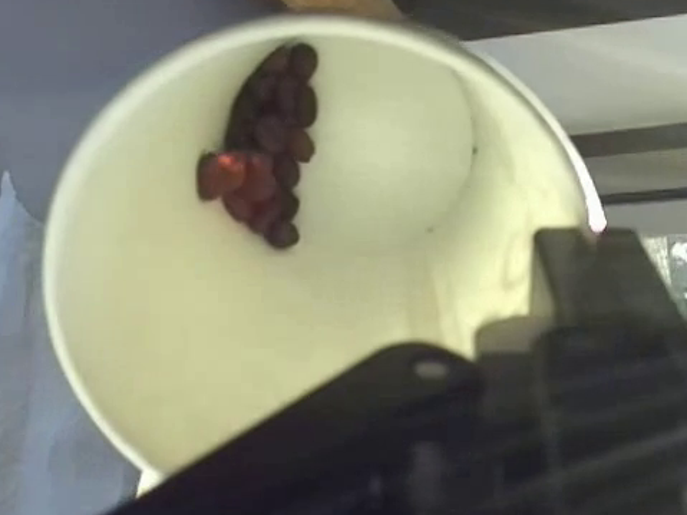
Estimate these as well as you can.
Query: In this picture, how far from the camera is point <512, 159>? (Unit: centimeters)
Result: Approximately 20.2cm.
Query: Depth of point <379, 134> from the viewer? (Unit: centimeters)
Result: Approximately 22.6cm.
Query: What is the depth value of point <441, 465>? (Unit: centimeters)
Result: Approximately 12.0cm.
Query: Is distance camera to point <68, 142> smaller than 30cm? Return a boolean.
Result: False
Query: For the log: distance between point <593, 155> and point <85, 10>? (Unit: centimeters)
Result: Approximately 56.4cm.
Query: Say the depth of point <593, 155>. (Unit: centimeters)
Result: Approximately 101.4cm.
